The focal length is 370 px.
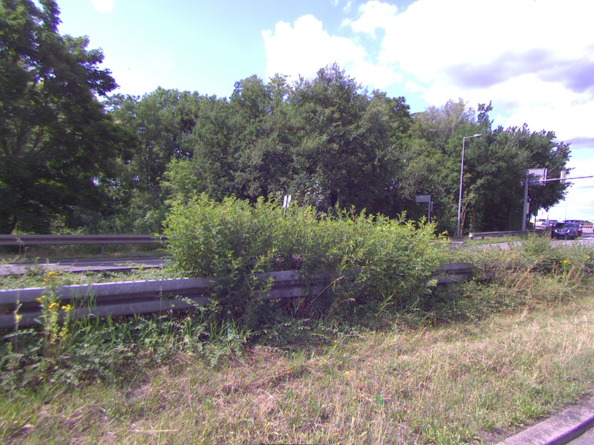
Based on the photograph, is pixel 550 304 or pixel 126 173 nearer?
pixel 550 304

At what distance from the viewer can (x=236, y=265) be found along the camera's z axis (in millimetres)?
3602

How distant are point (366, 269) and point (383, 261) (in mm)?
344

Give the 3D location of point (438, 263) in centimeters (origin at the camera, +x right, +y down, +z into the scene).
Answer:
(206, 58, 538)

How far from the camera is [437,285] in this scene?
17.7 feet

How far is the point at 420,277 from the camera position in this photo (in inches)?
190

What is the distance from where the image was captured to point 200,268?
3.56 meters

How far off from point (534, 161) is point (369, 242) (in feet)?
146

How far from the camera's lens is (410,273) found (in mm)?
4618

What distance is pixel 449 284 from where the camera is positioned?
521 centimetres

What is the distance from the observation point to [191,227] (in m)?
3.58

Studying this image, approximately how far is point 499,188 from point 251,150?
28653 mm

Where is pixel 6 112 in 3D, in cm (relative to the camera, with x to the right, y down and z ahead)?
(-966, -350, 1191)

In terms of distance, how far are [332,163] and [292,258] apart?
59.0ft

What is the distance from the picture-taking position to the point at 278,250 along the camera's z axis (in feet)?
13.3

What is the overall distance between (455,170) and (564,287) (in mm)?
32627

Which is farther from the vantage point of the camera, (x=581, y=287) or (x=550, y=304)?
(x=581, y=287)

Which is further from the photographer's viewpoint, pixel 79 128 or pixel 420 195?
pixel 420 195

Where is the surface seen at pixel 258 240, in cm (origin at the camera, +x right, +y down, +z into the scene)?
(-41, 19, 388)

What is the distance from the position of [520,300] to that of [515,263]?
3.33 feet

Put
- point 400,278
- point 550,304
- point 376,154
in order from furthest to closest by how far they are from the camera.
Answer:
1. point 376,154
2. point 550,304
3. point 400,278

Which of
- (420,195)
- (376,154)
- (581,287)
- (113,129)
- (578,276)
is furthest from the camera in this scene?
(420,195)

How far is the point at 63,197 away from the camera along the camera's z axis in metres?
15.3
